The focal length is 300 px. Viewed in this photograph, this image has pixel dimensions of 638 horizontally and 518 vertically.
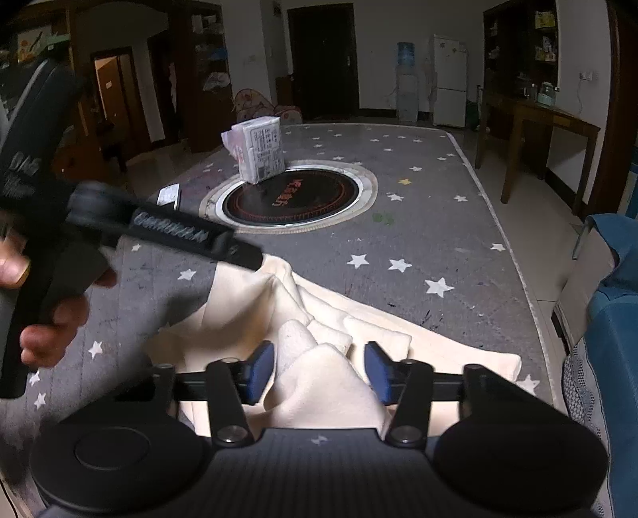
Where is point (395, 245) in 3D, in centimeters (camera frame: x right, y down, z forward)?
(9.3, -3.7, 35.2)

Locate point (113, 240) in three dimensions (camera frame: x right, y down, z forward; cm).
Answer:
(-10.6, -1.8, 12.6)

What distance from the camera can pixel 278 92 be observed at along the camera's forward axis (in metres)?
3.711

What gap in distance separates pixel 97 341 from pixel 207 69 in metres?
4.119

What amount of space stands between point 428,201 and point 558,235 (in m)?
1.770

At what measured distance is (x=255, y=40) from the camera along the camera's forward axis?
119.62 inches

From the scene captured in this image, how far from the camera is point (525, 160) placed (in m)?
2.504

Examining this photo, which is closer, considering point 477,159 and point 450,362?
point 450,362

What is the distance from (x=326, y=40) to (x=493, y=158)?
313.8 cm

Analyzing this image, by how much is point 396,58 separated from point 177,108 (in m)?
3.297

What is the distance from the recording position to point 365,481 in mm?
43

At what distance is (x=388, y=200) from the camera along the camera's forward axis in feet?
1.462

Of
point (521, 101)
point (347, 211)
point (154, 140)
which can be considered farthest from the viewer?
point (154, 140)

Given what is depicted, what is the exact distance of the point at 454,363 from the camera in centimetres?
21.0

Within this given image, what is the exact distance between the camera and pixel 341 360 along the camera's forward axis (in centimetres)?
13.4

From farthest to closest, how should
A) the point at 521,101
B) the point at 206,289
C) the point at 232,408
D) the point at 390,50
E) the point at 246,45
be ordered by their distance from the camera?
the point at 390,50 > the point at 246,45 > the point at 521,101 > the point at 206,289 > the point at 232,408

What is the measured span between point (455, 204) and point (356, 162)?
25.7 cm

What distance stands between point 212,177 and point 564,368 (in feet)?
4.238

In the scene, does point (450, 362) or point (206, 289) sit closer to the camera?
point (450, 362)

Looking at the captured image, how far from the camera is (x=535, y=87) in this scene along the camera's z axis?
1.569m

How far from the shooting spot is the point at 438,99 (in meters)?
3.444

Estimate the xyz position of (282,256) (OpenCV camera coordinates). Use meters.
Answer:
(-0.044, -0.023, 0.352)

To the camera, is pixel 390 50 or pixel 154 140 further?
pixel 154 140
